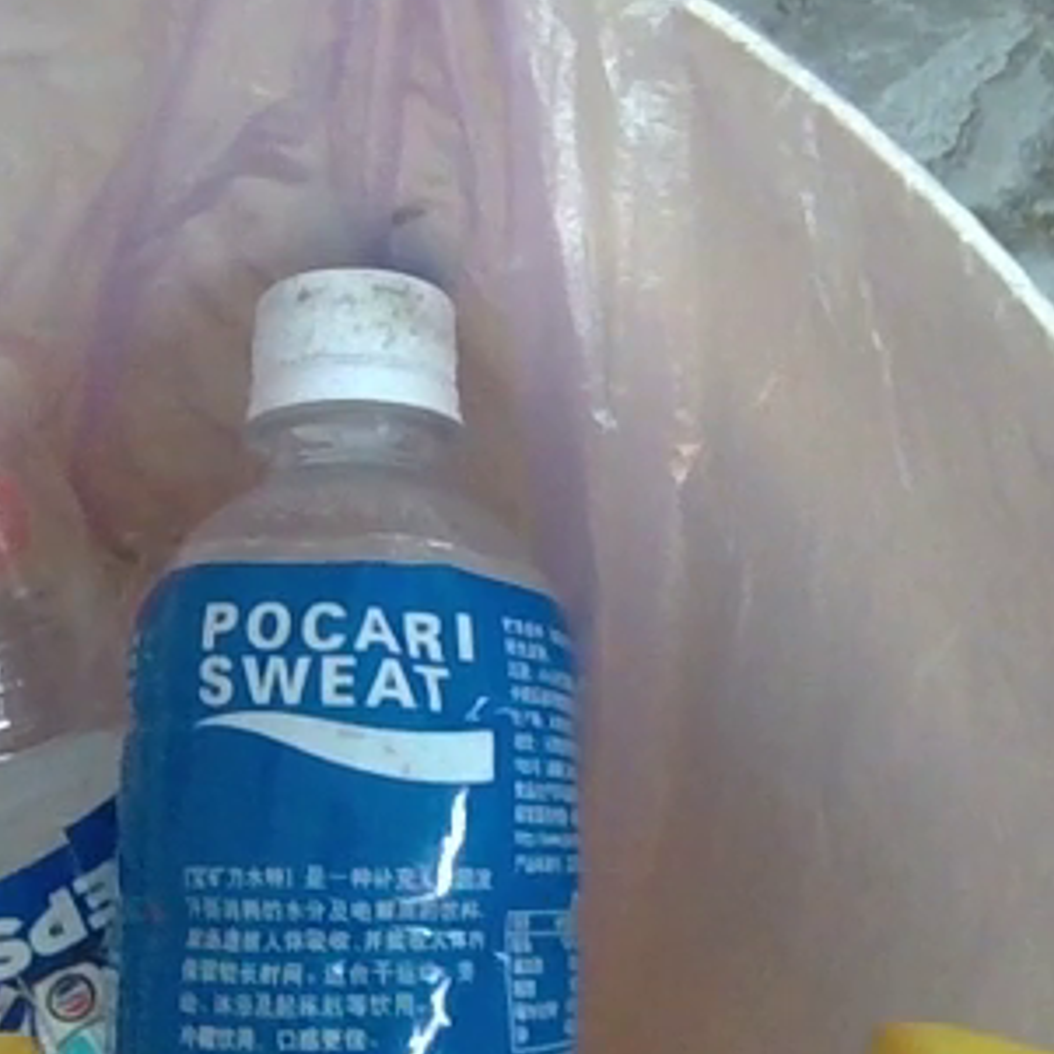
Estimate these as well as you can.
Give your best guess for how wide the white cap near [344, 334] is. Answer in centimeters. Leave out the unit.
1.8
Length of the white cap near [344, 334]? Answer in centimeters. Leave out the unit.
2.8
